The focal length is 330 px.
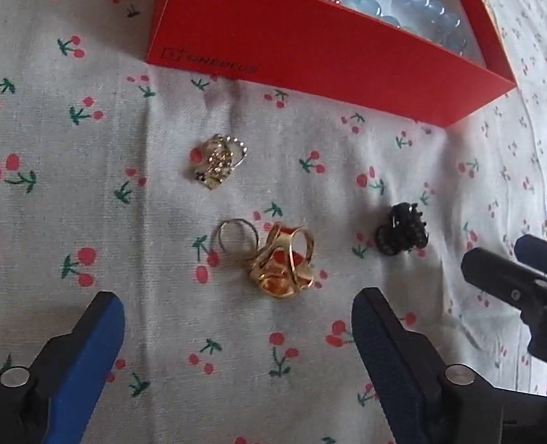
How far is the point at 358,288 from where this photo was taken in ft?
0.558

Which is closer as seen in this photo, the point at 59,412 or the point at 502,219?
the point at 59,412

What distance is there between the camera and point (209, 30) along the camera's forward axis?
0.430 ft

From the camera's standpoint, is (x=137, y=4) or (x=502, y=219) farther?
(x=502, y=219)

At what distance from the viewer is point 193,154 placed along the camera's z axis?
14.8 centimetres

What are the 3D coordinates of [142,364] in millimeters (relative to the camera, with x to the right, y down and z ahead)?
(-42, 48, 121)

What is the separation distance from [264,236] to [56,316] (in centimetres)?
8.3

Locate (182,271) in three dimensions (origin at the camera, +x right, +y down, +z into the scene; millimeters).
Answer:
(-32, 17, 136)

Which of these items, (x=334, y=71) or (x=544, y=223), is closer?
(x=334, y=71)

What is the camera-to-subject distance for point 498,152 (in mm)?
240

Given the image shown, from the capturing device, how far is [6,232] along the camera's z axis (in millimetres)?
110

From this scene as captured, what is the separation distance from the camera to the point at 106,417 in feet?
0.361

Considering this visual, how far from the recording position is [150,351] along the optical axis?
12.3 centimetres

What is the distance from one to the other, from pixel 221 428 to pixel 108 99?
0.411ft

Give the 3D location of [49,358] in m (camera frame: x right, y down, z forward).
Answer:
(-0.050, 0.032, 0.077)

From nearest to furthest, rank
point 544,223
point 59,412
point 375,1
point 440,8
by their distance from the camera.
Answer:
point 59,412 < point 375,1 < point 440,8 < point 544,223

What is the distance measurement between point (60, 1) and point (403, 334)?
6.62 inches

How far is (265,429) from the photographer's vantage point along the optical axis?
0.132 meters

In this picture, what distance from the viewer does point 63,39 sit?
125 mm

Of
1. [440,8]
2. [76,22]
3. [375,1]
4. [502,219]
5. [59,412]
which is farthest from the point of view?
[502,219]

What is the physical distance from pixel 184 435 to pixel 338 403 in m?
0.062

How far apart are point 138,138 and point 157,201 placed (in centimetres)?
2.5

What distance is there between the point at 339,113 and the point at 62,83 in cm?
12.3
